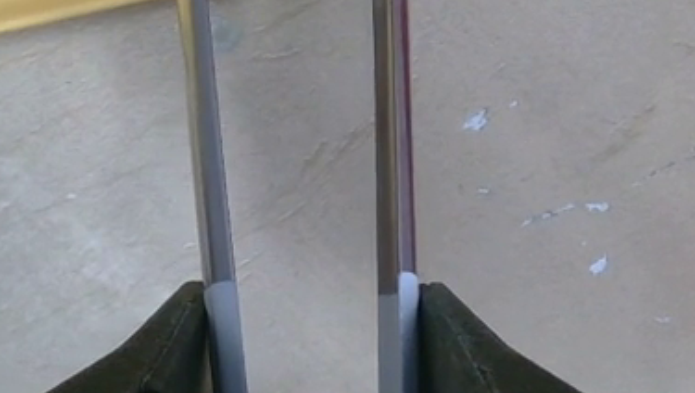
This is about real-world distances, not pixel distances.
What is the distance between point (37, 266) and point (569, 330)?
0.177 metres

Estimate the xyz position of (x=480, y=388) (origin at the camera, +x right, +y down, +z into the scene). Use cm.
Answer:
(1.5, 2.2, 9.3)

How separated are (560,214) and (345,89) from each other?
8.5cm

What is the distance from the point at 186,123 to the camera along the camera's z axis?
22.6cm

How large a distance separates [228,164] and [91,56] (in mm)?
48

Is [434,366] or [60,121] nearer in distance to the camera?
[434,366]

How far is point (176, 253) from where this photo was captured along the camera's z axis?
0.237 metres

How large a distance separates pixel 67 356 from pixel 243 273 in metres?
0.059

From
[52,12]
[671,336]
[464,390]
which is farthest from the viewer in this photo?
[671,336]

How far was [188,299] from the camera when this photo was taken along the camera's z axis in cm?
13.2

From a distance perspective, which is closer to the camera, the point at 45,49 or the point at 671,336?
the point at 45,49

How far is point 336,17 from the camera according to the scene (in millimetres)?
226

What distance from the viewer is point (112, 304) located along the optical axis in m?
0.237

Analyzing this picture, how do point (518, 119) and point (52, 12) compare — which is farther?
point (518, 119)

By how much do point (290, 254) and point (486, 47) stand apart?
0.085 m

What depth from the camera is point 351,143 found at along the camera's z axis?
0.239m

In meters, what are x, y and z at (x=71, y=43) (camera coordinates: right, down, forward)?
(-0.073, -0.040, 0.211)

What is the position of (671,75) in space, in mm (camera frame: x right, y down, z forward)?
(102, -38, 258)

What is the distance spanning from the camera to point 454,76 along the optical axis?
0.240 m

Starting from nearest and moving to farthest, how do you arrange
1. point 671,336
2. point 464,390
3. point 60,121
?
point 464,390, point 60,121, point 671,336

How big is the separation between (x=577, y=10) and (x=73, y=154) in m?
0.152

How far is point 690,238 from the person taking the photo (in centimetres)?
28.1

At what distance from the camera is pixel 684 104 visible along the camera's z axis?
26.3 cm
